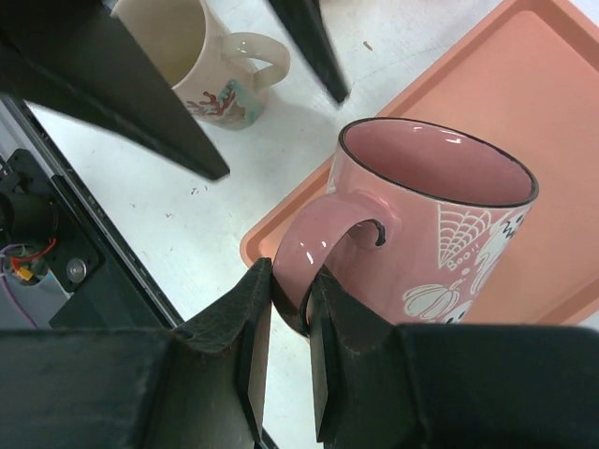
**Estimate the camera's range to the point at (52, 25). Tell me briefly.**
The camera is 10.2 centimetres from the point at (52, 25).

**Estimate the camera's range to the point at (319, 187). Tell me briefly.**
The camera is 35.7 centimetres from the point at (319, 187).

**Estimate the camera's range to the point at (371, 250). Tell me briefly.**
The camera is 14.2 centimetres from the point at (371, 250).

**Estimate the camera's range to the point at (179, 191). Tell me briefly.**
The camera is 42.1 centimetres from the point at (179, 191).

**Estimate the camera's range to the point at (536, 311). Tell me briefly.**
The camera is 30.6 centimetres from the point at (536, 311).

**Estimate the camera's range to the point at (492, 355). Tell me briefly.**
The camera is 3.3 centimetres from the point at (492, 355).

